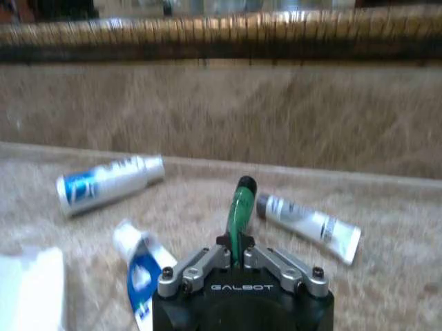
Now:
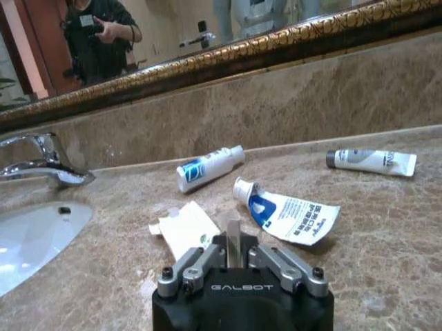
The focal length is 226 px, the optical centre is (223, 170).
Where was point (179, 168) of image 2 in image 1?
[61, 182]
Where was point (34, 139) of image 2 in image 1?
out of view
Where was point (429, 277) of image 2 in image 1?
out of view
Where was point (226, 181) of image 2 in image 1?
[132, 204]
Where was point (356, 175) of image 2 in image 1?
[287, 237]
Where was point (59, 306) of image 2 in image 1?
out of view
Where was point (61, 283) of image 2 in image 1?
out of view
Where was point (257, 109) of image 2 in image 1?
[190, 113]
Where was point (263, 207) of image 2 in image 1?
[148, 277]
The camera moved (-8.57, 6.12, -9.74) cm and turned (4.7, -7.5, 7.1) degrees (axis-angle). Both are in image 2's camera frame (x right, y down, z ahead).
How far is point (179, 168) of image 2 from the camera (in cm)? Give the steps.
Same point in image 1: (61, 182)
Lens distortion: small
Without the rotation = (61, 182) rotated by (-4.7, 7.5, -7.1) degrees = (104, 216)
Parallax in x = 104 - 179 = -75 px
Pixels from centre = 104 - 223 = -119 px
Depth = (focal length * move right - pixels from centre * move ahead) / parallax = (226 * (-8.57) - (-119) * (-9.74)) / (-75) = (-1936.82 - 1159.06) / (-75) = -3095.88 / (-75) = 41.3 cm
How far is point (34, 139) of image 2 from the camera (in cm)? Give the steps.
Same point in image 1: out of view, so can't triangulate
Estimated depth ≈ 55.3 cm
